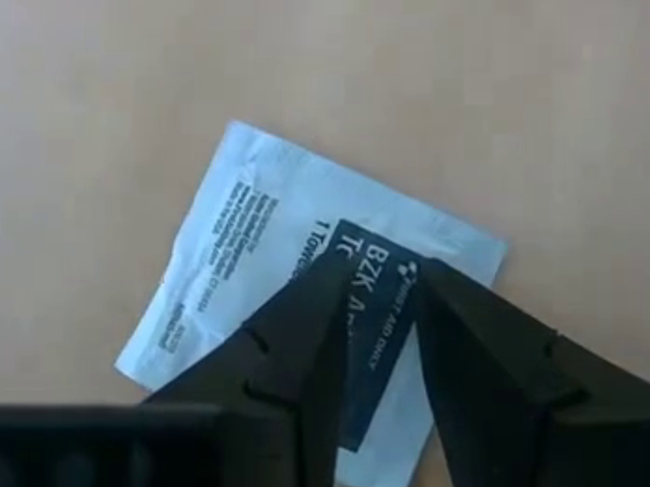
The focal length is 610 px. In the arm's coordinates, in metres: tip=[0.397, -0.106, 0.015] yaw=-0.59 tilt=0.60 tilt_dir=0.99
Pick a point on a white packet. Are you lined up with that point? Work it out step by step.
White packet: pixel (282, 202)
Going straight down, the gripper lands at: (374, 283)
Error right in the picture ≈ -0.017 m
Error up in the picture ≈ 0.016 m
Picture right, in the arm's axes = (cos(yaw), sin(yaw)) = (cos(-0.59), sin(-0.59)) = (0.831, -0.556)
Picture up, in the arm's axes = (-sin(yaw), cos(yaw)) = (0.556, 0.831)
Move = error right * picture right + error up * picture up = -0.017 * (0.831, -0.556) + 0.016 * (0.556, 0.831) = (-0.005, 0.023) m
Goal = tip + move = (0.397, -0.106) + (-0.005, 0.023) = (0.392, -0.083) m
Distance to move = sqrt((-0.005)^2 + 0.023^2) = 0.024 m
Lined up (within 0.02 m)? 0.024 >= 0.02, so no
